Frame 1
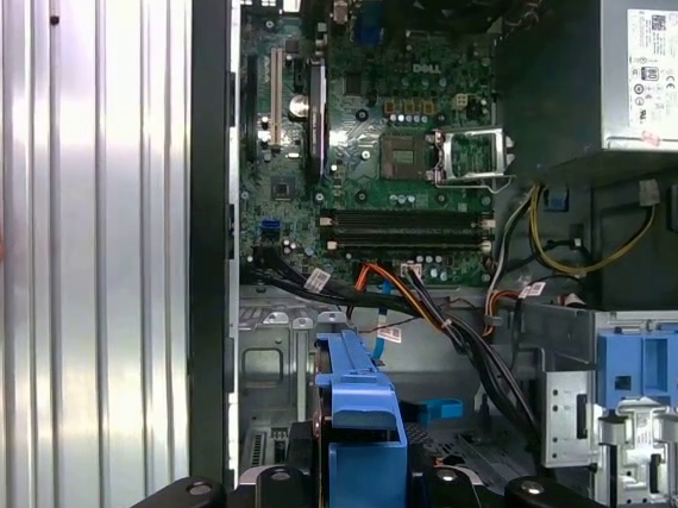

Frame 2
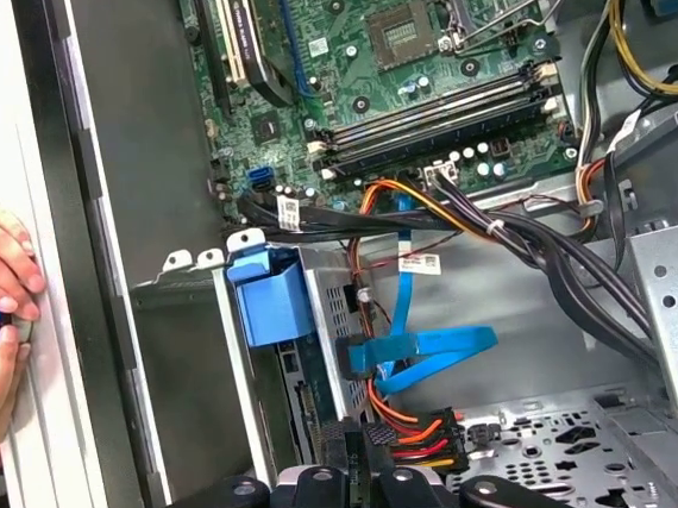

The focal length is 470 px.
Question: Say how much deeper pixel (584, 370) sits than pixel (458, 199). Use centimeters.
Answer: 4.3 cm

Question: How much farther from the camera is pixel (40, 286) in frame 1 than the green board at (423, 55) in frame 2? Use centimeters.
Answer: 9.4 cm

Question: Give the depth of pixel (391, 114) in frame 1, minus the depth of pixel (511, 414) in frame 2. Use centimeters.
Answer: 12.7 cm

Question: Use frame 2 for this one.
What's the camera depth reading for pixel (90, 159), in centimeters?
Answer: 20.6 cm

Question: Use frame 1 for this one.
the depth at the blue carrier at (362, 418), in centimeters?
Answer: 12.6 cm

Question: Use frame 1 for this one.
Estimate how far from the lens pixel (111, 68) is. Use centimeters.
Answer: 42.8 cm

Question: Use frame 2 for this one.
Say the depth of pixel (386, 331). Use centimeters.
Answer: 29.7 cm

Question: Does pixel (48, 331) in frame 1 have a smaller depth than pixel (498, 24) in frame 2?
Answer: no

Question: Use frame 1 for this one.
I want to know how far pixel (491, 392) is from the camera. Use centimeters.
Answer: 34.1 cm

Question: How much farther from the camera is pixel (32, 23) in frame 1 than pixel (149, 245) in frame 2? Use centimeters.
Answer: 18.4 cm

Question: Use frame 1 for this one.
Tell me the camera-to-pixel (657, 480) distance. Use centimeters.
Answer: 30.9 cm

